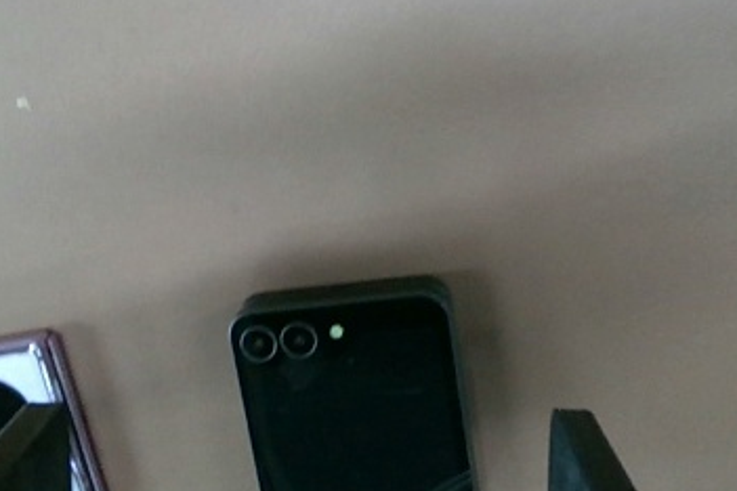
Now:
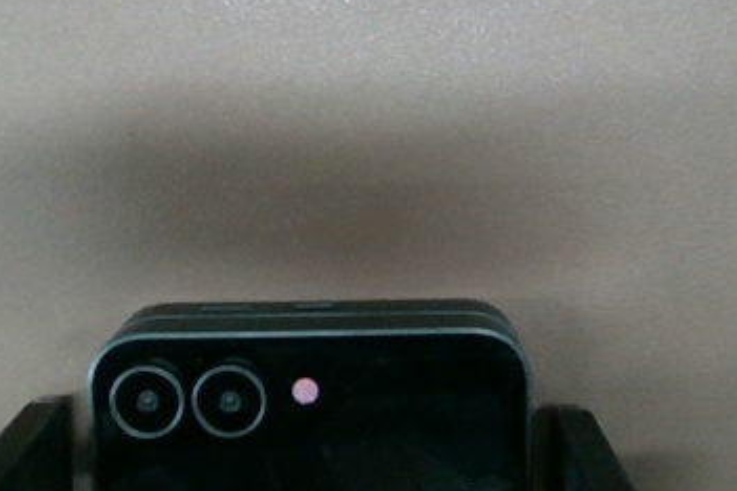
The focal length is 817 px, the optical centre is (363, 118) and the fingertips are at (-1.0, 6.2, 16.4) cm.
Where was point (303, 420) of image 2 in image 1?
[336, 347]
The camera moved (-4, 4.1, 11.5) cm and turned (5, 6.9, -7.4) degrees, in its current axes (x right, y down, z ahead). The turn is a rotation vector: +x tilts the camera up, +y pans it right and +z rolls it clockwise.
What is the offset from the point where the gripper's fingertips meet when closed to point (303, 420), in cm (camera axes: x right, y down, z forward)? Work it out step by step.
Match in image 1: (336, 347)
Lens distortion: small
Without the rotation = (336, 347) rotated by (-5, -6.9, 7.4) degrees = (199, 417)
Parallax in x = 199 - 303 = -104 px
Pixels from centre = 199 - 363 = -164 px
Depth = (focal length · move right - pixels from centre · move ahead) / parallax = (817 · (-4) - (-164) · 11.5) / (-104) = (-3268 - (-1886)) / (-104) = -1382 / (-104) = 13.3 cm
Right of the camera = (x - centre x) · depth / focal length = (303 - 363) · 13.3 / 817 = -1.0 cm
Down from the camera = (y - centre y) · depth / focal length = (420 - 118) · 13.3 / 817 = 4.9 cm
Offset = (right, down, depth) - fingertips = (-1.0, 4.9, 13.3) - (-1.0, 6.2, 16.4) = (0.0, -1.3, -3.1) cm
Between the fingers? maybe
